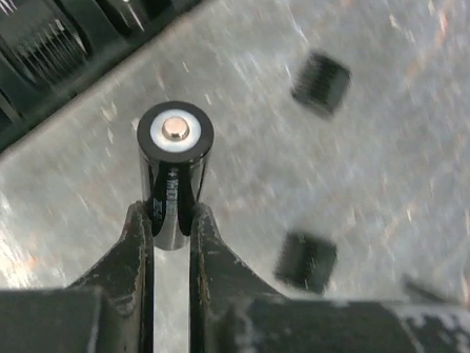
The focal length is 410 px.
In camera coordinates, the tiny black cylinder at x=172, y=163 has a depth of 0.104 metres.
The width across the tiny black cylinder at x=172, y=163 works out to 0.017 metres.
